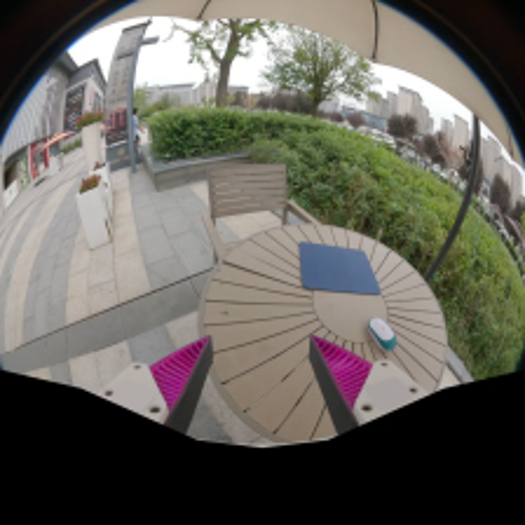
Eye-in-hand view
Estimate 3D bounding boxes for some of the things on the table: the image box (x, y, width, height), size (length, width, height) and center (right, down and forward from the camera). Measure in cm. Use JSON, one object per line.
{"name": "teal and white mouse", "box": [368, 319, 28, 33], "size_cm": [9.5, 5.4, 2.8], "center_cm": [29.8, 18.2, 42.9]}

